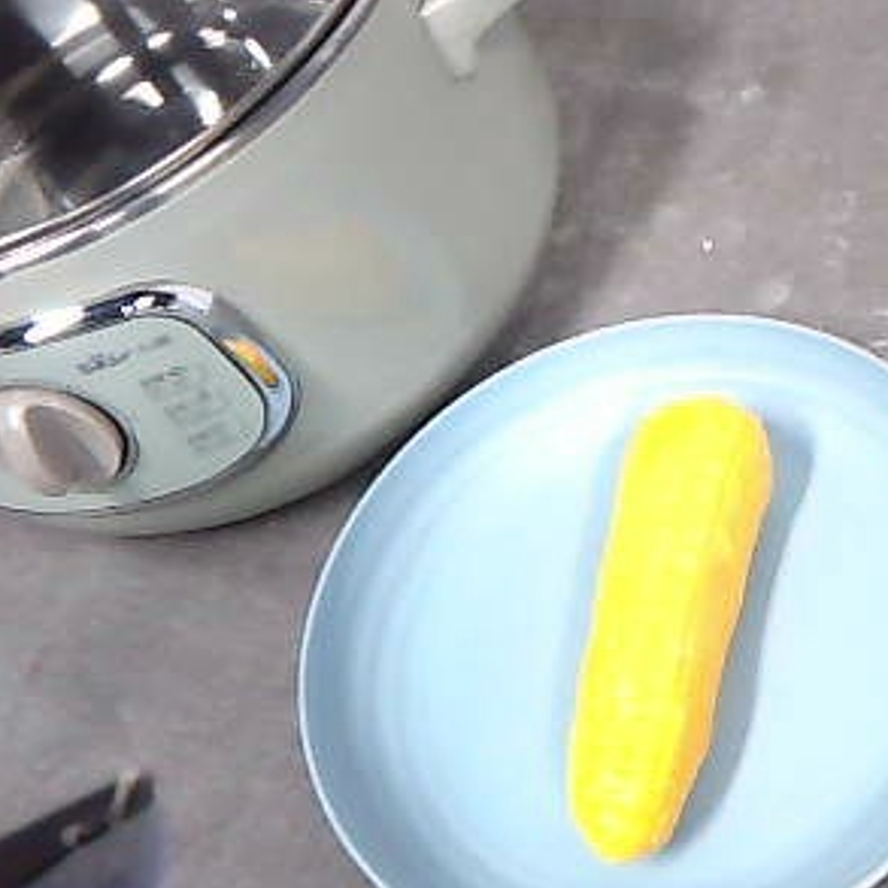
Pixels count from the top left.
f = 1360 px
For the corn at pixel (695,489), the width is 3.6 centimeters.
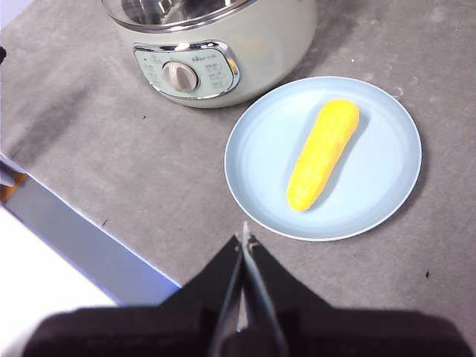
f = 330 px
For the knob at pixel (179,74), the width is 3.8 centimeters.
